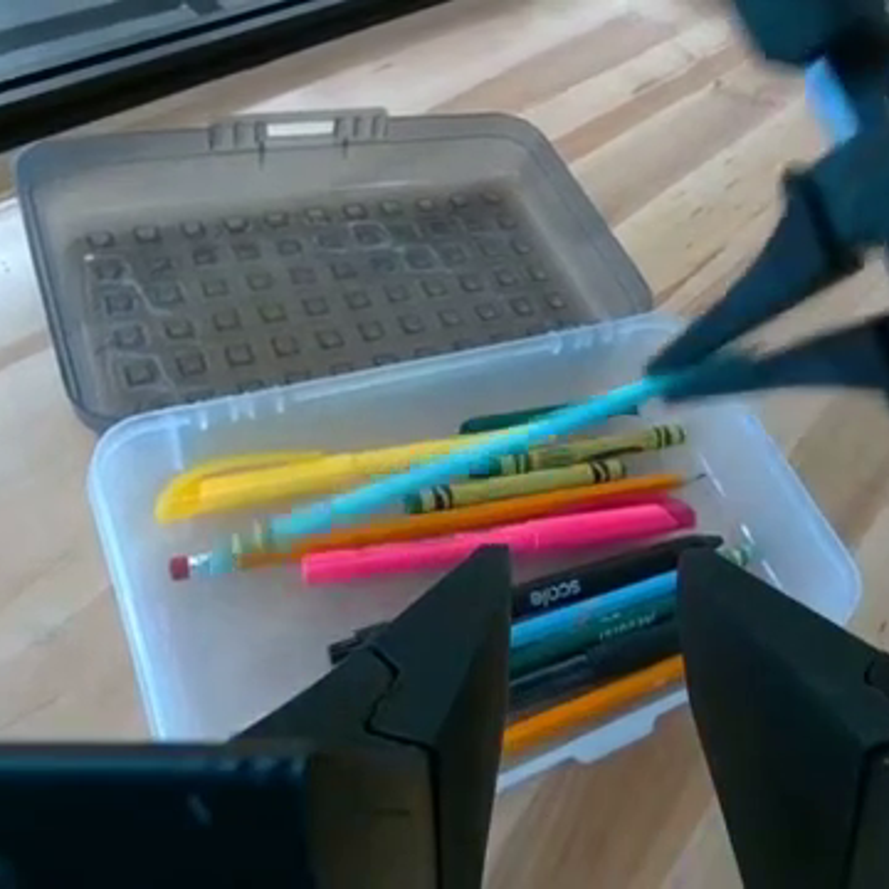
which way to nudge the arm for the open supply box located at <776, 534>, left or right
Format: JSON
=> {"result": "right"}
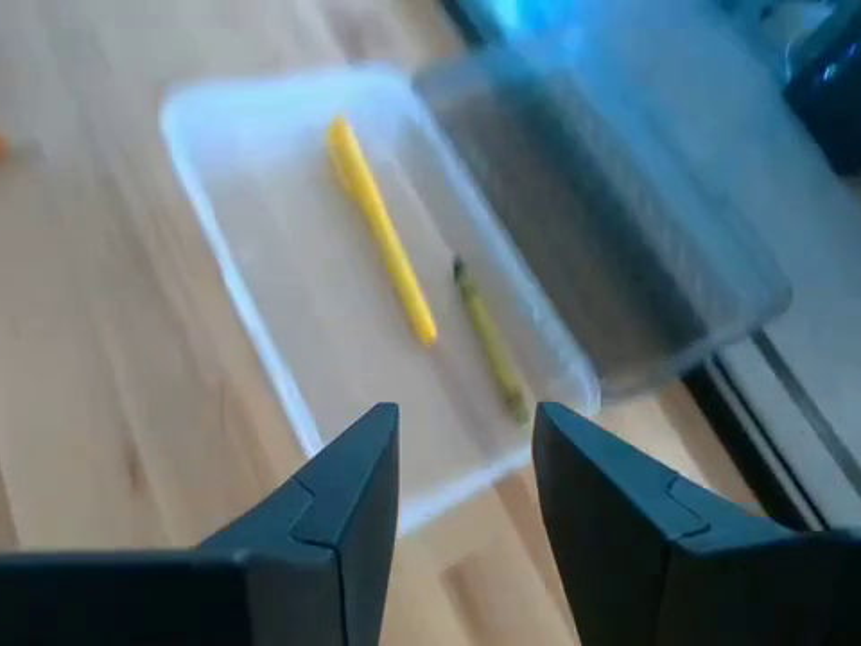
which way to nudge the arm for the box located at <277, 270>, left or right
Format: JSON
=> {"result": "left"}
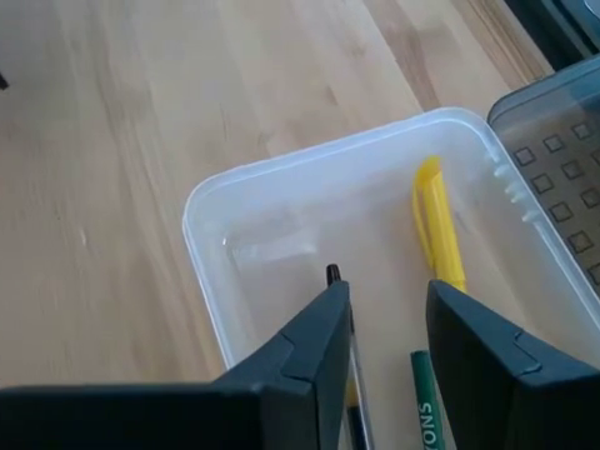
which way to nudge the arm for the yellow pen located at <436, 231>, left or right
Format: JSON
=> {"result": "right"}
